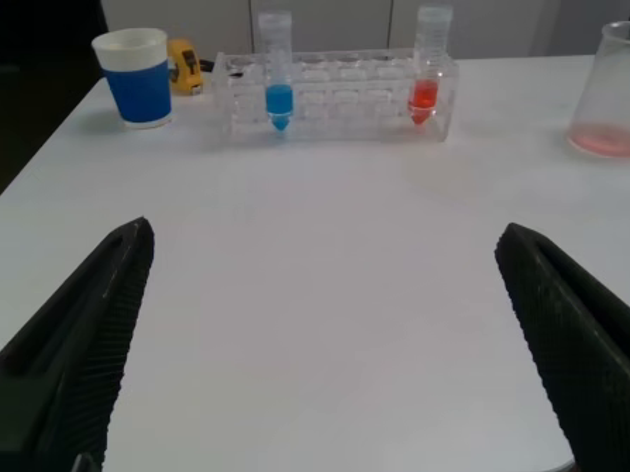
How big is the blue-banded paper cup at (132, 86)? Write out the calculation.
Actual span ~ 10.5 cm
Opposite edges: (128, 30), (135, 127)
Span in pixels = sqrt((135 - 128)**2 + (127 - 30)**2) = 97 px
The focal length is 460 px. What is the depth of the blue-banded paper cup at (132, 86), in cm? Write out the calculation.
Depth = focal length * actual span / span in pixels = 460 * 10.5 / 97 = 49.8 cm
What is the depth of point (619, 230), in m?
0.347
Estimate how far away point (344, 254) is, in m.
0.337
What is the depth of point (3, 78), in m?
2.831
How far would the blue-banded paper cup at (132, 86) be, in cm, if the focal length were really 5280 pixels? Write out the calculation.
Depth = focal length * actual span / span in pixels = 5280 * 10.5 / 97 = 571.5 cm
